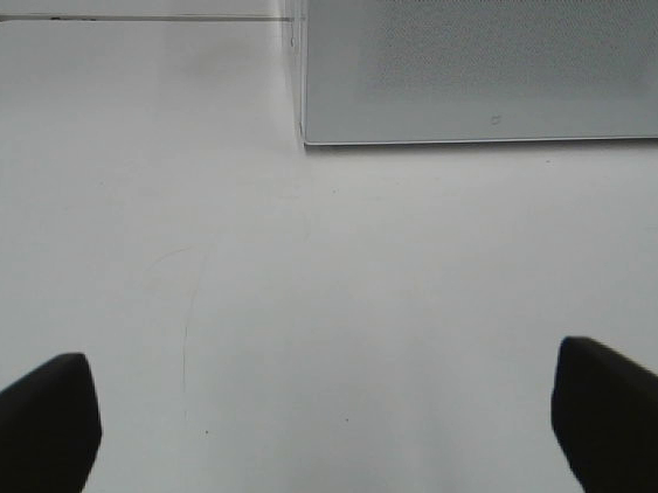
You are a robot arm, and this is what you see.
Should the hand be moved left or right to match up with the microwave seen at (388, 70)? Right.
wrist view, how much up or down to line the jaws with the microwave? Up by 0.04 m.
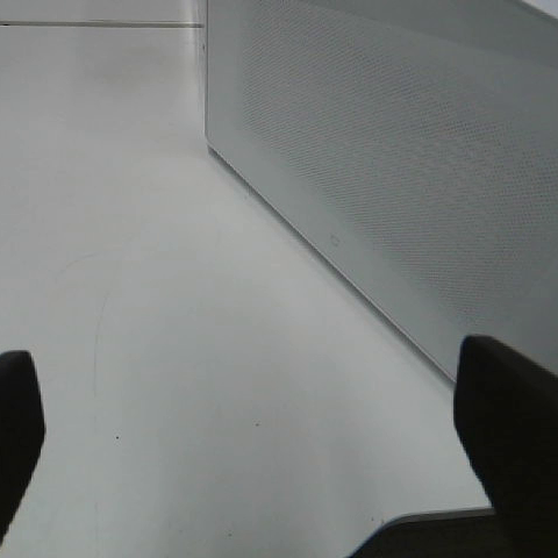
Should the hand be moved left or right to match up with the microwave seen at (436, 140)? Right.
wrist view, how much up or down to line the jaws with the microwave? Up by 0.02 m.
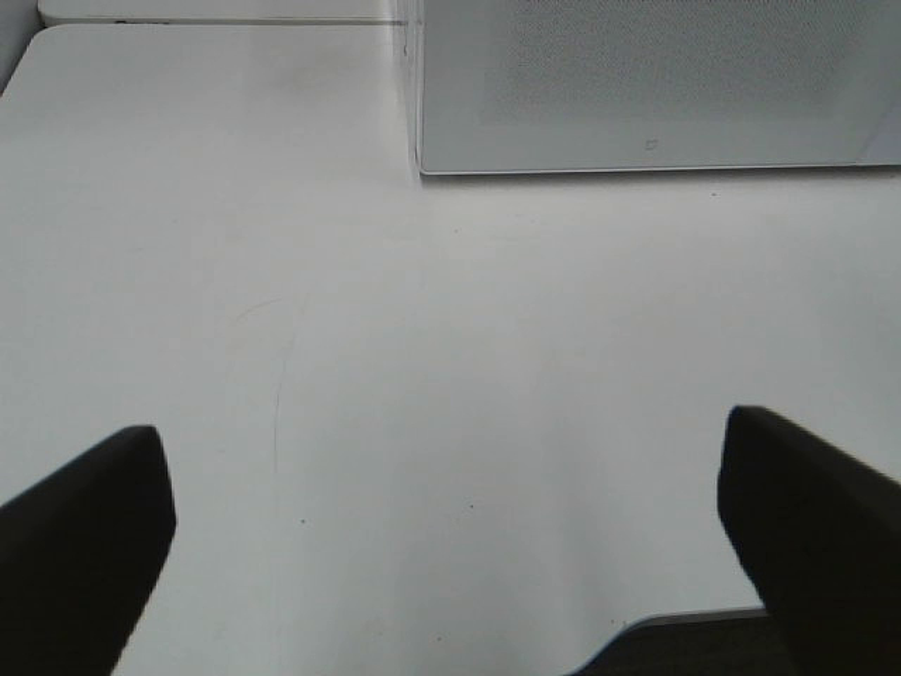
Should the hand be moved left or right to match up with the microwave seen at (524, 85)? Right.
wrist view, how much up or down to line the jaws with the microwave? Up by 0.04 m.
